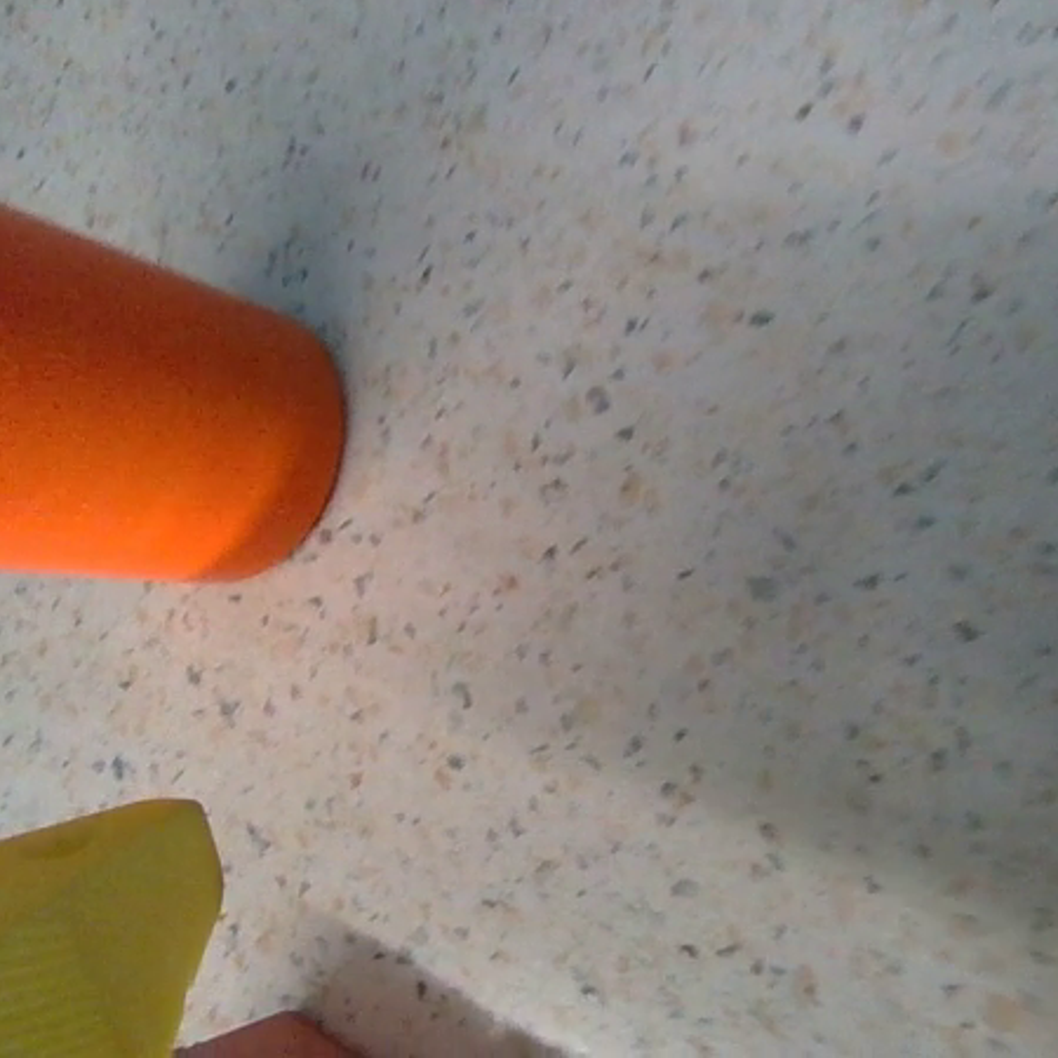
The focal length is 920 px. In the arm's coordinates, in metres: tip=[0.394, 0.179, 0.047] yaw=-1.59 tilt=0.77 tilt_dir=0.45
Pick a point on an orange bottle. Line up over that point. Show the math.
Orange bottle: at (114, 417)
Spot straight below the gripper: (773, 807)
Gap right in the image ≈ -0.079 m
Gap up in the image ≈ 0.052 m
Image right, in the arm's axes = (cos(yaw), sin(yaw)) = (cos(-1.59), sin(-1.59)) = (-0.019, -1.000)
Image up, in the arm's axes = (-sin(yaw), cos(yaw)) = (1.000, -0.019)
Move = gap right · image right + gap up · image up = -0.079 · (-0.019, -1.000) + 0.052 · (1.000, -0.019) = (0.054, 0.078) m
Target = tip + move = (0.394, 0.179) + (0.054, 0.078) = (0.448, 0.257) m
Distance to move = √(0.054² + 0.078²) = 0.095 m
Lined up to begin with (within 0.02 m)? 0.095 ≥ 0.02, so no
